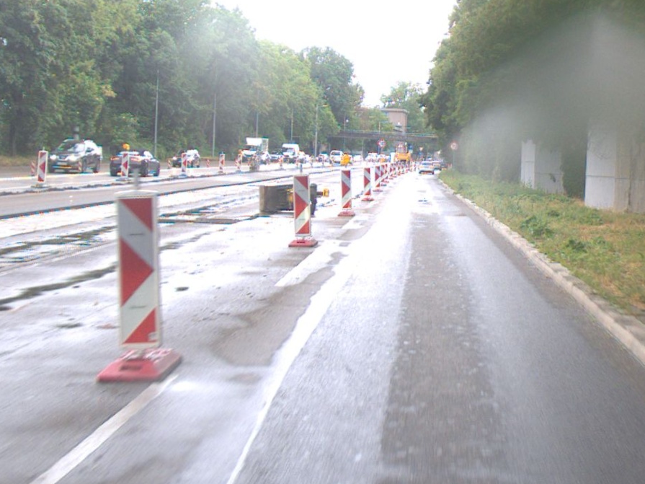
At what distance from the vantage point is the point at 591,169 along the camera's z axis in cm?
3840

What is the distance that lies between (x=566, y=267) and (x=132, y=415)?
9358 mm

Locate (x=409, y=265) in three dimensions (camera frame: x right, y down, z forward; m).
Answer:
(1.31, 0.33, 17.46)

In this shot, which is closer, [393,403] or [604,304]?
[393,403]

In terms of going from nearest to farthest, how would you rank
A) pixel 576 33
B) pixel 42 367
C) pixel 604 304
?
pixel 42 367, pixel 604 304, pixel 576 33

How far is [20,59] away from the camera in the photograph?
214 feet

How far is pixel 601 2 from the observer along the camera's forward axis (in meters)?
12.2

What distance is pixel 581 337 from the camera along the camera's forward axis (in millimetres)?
10344

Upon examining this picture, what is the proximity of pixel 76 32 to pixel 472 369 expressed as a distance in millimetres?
68525

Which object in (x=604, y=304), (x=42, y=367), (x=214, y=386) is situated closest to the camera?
(x=214, y=386)

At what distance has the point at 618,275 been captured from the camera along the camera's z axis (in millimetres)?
13294

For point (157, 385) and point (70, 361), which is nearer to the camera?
point (157, 385)

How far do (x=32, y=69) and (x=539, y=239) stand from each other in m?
49.3

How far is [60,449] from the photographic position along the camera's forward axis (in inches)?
253

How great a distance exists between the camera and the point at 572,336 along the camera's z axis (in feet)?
33.5

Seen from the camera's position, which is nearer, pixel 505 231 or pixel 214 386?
pixel 214 386

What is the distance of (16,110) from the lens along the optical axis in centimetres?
7110

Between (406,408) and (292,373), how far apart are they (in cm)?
152

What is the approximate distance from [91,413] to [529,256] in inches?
496

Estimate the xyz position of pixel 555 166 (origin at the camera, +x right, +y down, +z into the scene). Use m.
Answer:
(10.17, -3.12, 49.97)

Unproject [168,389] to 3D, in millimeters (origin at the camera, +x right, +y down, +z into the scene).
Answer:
(-1012, 930, 8039)

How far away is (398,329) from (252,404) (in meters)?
3.30

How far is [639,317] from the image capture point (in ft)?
34.3
